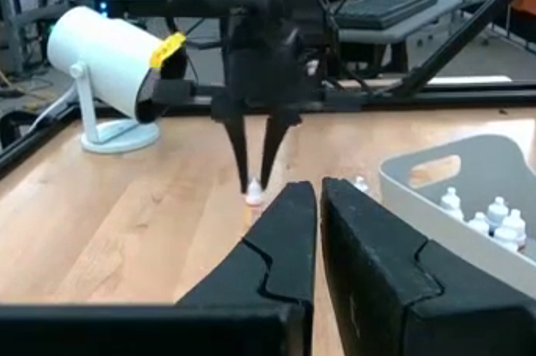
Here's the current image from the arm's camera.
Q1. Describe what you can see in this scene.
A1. Two black gripper fingers reach in from the bottom over a light wooden tabletop, and another dark robot gripper points down at a small bottle with a white cap. A gray bin on the right holds several more small white bottles, and a white cylindrical device on a round base stands at the upper left. Behind the table are a dark frame and a desk with a keyboard.

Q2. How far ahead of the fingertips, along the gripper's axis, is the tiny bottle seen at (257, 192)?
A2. 333 mm

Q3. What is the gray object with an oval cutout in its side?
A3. It is a bin with a handle hole.

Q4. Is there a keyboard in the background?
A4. Yes, a dark keyboard is on a surface at the top of the view.

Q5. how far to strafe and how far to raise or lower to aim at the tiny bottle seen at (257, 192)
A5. 19 mm left, 192 mm down

